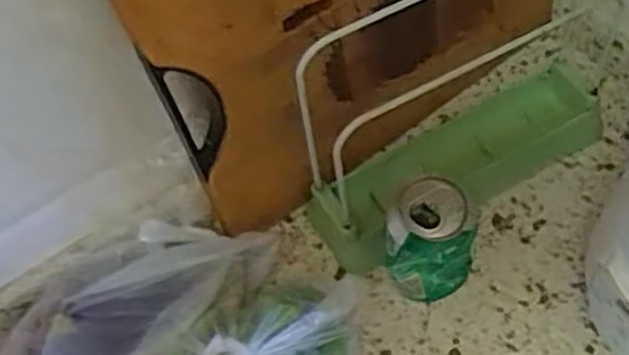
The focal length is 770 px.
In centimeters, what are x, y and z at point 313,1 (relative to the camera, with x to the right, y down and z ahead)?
(0.1, -12.8, 58.2)

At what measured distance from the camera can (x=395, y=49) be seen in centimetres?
63.4

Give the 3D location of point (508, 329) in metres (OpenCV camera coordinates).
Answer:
(0.156, 0.122, 0.598)

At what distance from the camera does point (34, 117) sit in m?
0.558

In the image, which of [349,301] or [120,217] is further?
[120,217]

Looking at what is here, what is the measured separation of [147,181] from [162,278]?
8.4 cm

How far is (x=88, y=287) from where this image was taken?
61.3 centimetres

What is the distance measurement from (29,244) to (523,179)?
0.412 metres

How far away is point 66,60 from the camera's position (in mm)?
534

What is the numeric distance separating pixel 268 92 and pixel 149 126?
91 mm

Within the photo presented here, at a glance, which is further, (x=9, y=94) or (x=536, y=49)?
(x=536, y=49)

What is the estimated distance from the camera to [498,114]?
703 millimetres

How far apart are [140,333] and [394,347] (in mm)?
192

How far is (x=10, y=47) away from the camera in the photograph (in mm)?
514

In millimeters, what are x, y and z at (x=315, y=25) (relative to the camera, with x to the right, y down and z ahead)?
(3, -114, 594)

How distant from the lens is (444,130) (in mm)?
704

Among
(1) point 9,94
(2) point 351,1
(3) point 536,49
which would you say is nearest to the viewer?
(1) point 9,94

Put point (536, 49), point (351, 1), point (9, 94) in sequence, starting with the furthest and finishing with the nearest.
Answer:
1. point (536, 49)
2. point (351, 1)
3. point (9, 94)

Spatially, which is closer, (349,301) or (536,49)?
(349,301)

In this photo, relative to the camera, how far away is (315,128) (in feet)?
2.152

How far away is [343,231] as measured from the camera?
0.623 meters

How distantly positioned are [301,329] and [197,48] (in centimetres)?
20.4

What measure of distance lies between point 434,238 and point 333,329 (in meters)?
0.100
